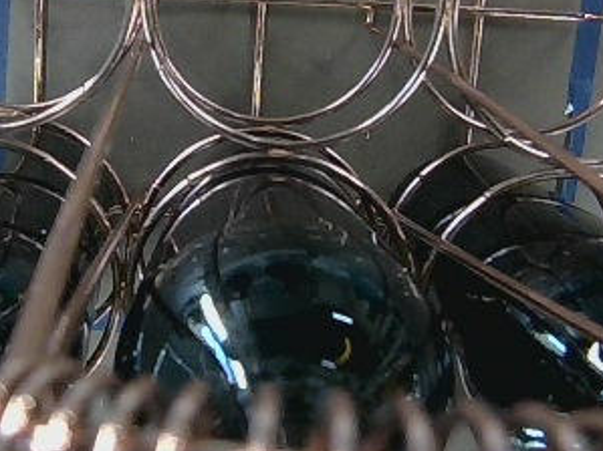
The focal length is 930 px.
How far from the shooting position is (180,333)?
0.192 m

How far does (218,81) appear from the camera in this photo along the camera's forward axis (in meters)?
0.372

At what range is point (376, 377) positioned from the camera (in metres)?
0.185

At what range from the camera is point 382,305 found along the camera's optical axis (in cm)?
19.4

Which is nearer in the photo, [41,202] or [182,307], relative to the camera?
[182,307]

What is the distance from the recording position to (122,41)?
0.352 m

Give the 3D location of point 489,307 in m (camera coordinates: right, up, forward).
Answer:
(0.050, -0.022, 0.257)

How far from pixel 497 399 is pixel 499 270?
34 mm

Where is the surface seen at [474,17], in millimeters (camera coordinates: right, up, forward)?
(70, 84, 377)

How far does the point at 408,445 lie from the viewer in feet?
0.553

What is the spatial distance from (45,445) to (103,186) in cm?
26.4

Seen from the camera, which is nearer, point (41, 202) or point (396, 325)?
point (396, 325)

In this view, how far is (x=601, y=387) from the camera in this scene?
0.227m

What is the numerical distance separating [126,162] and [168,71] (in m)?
0.049

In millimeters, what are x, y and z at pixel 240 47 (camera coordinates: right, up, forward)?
(-24, 72, 369)

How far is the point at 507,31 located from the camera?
38.0cm

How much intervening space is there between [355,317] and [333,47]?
20.5cm

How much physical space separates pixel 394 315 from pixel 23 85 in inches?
8.90

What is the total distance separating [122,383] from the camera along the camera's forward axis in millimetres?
210
